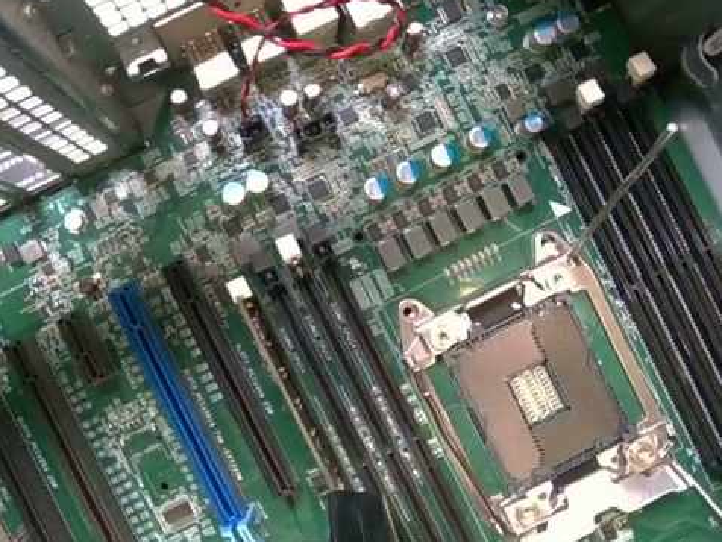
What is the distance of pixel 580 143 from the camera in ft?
0.733

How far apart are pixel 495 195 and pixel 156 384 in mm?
136

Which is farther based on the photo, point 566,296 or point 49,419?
point 566,296

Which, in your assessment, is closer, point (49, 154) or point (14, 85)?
point (14, 85)

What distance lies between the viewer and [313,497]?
0.213 metres

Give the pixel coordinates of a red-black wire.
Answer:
(237, 18)

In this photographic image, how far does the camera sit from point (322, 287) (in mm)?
215

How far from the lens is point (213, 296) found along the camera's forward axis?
0.212 m

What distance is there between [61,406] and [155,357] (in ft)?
0.136

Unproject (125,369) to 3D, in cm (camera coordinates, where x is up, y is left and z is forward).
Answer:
(-3.6, 8.5, 20.8)

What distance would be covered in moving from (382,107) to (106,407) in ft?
0.485

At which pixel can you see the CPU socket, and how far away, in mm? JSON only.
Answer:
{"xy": [543, 392], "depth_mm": 223}

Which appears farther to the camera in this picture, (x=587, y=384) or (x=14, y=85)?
(x=587, y=384)

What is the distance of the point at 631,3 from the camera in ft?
0.735

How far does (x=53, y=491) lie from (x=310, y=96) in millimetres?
167

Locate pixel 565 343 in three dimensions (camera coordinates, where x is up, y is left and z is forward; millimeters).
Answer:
(-27, -74, 223)

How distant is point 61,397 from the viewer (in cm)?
20.4

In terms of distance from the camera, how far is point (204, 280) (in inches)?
8.35

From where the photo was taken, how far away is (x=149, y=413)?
20.8 centimetres
